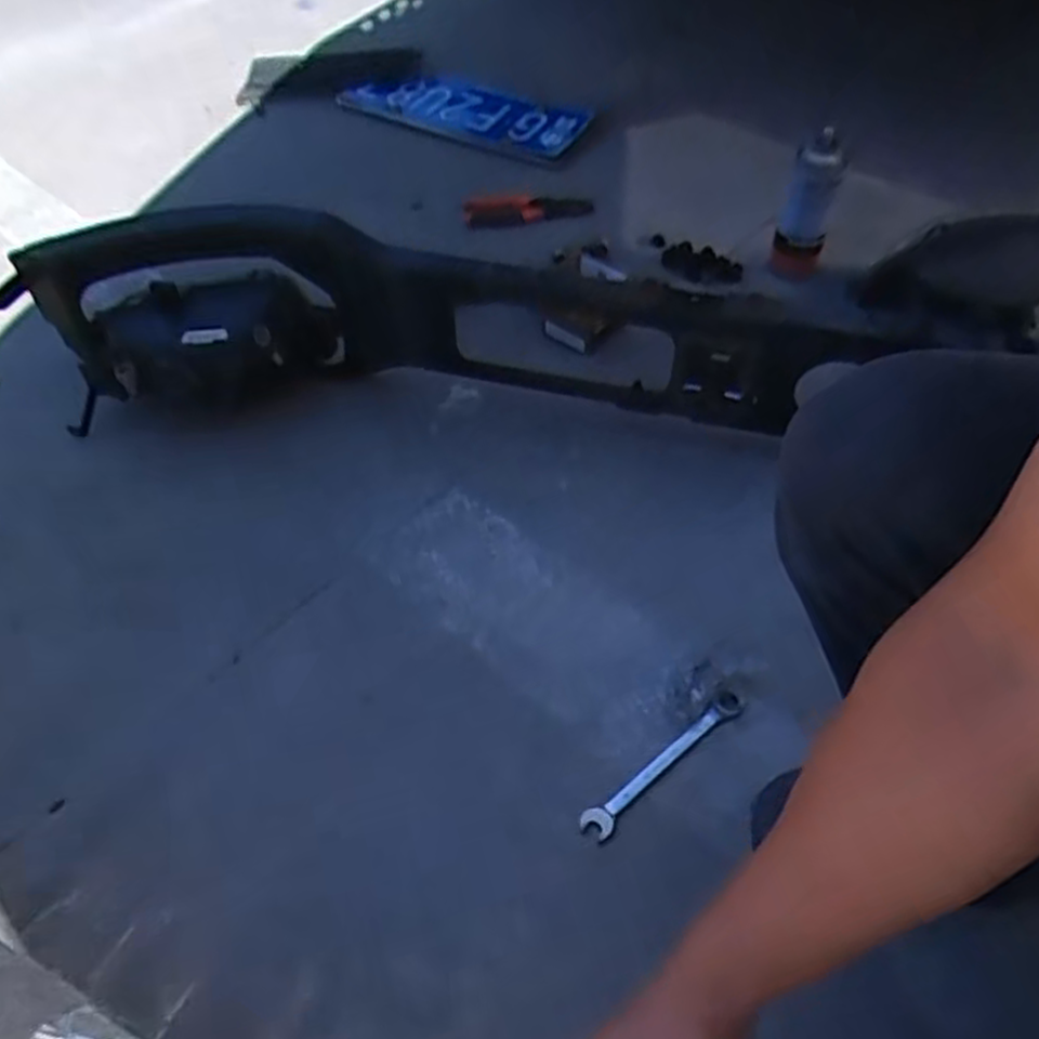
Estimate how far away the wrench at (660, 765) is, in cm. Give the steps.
Opposite edges: (581, 834), (732, 692)
Physical size across the line of sight ≈ 17.8 cm
Size in the image = sqrt((732 - 581)^2 + (834 - 692)^2) = 207 px
Focal length ≈ 830 px
Depth = focal length * physical size / size in the image = 830 * 17.8 / 207 = 71.4 cm
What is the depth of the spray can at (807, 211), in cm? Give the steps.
Opposite edges: (831, 125), (788, 277)
Physical size across the line of sight ≈ 20.3 cm
Size in the image = sqrt((831 - 788)^2 + (277 - 125)^2) = 158 px
Depth = focal length * physical size / size in the image = 830 * 20.3 / 158 = 106.6 cm
